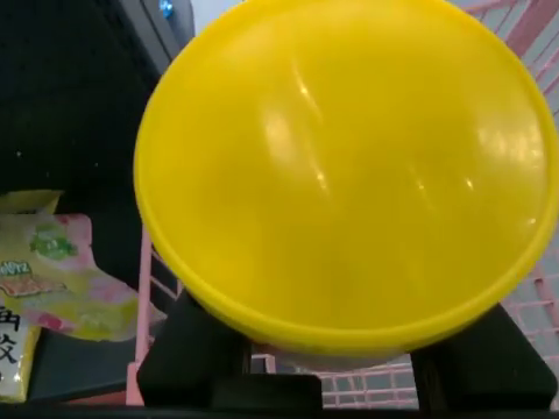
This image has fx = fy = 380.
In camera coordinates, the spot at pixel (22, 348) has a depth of 454 millimetres.
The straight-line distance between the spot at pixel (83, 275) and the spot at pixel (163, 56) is 265 millimetres.
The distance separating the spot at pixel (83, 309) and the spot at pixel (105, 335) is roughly 66 millimetres.
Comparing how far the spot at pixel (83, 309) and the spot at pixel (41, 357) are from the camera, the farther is the spot at pixel (41, 357).
